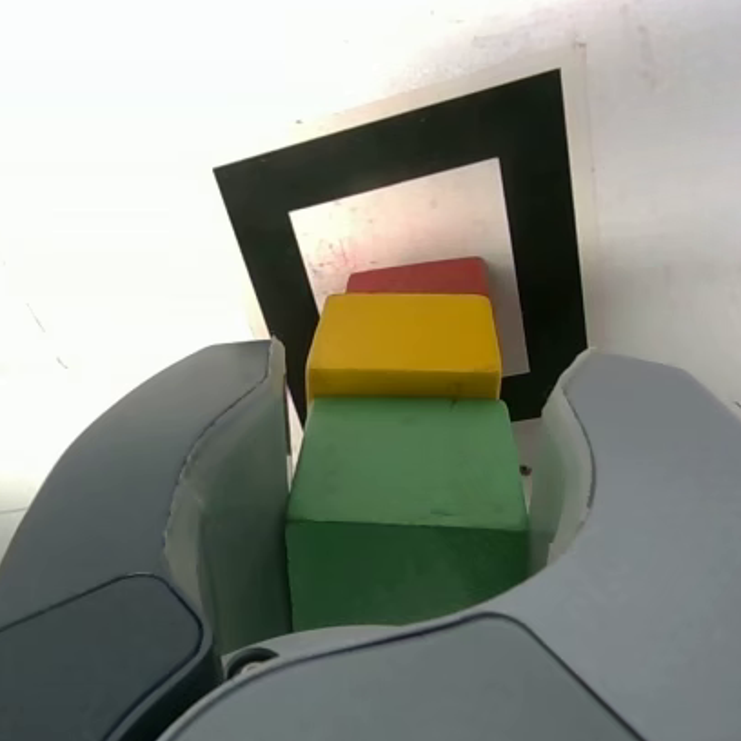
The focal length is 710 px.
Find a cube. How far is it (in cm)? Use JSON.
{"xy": [460, 275], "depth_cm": 20.4}
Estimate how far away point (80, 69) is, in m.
0.20
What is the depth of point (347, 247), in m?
0.21
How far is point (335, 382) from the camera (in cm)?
14.2
